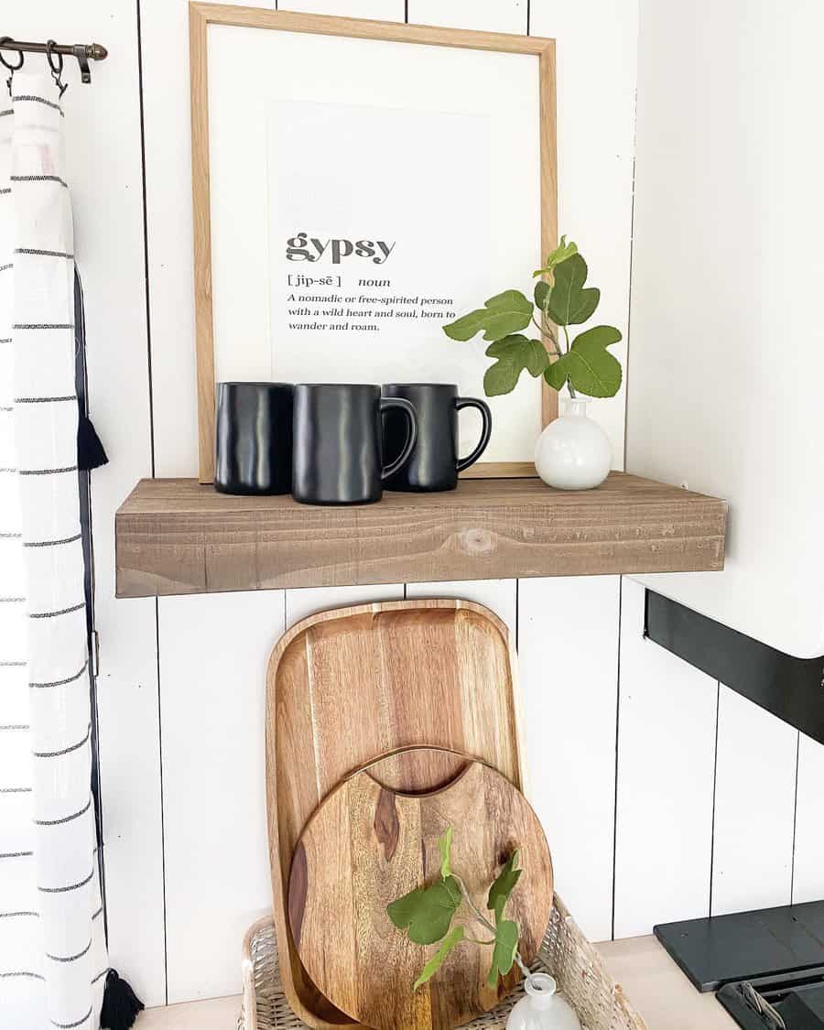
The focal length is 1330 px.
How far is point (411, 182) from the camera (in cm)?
137.5
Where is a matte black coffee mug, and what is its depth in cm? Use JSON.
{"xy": [344, 443], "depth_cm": 117.2}
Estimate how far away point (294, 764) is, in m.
1.403
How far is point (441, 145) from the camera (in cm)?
137.8
